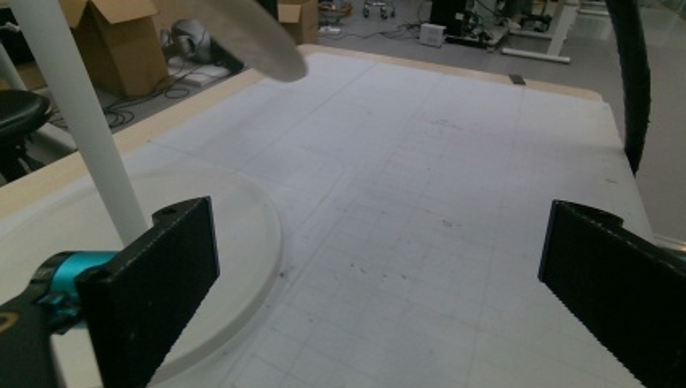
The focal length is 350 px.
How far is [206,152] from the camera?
1.264ft

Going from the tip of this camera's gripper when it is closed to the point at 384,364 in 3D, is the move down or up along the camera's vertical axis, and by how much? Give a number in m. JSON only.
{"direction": "down", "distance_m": 0.093}

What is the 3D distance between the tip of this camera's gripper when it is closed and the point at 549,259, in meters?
0.051

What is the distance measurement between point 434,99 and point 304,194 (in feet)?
0.951

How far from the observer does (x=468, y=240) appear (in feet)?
0.951

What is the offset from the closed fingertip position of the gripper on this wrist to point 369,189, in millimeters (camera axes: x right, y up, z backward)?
(16, 12, -227)

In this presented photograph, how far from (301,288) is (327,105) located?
1.002 feet

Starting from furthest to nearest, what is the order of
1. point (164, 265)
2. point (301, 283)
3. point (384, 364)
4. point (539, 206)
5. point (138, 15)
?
point (138, 15) > point (539, 206) > point (301, 283) > point (384, 364) > point (164, 265)

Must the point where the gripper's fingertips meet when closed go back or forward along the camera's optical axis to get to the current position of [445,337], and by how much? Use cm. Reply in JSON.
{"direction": "forward", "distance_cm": 10.8}

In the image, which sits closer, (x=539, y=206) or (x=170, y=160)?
(x=539, y=206)

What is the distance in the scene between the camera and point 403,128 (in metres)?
0.442

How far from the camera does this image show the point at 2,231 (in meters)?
0.284

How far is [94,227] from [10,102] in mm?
989

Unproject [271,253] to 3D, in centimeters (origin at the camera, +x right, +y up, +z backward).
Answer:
(-5.4, -4.4, -26.1)

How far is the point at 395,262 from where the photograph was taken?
269mm

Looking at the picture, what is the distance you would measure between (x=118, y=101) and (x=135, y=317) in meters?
2.429

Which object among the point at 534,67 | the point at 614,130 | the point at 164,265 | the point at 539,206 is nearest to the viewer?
the point at 164,265

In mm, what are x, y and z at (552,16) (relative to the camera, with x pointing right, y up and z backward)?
(2036, 1728, -3389)

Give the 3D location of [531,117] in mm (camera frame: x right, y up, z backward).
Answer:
(258, 106, -478)

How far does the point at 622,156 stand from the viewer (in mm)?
404

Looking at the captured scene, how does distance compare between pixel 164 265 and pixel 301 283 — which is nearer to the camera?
pixel 164 265

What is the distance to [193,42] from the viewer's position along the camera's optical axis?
2419mm

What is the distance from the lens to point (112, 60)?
1.922 metres

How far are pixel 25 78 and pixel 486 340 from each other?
8.888 ft

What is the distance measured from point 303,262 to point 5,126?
1.020m

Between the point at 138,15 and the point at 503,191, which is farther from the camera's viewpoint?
the point at 138,15

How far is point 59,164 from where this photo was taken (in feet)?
1.224
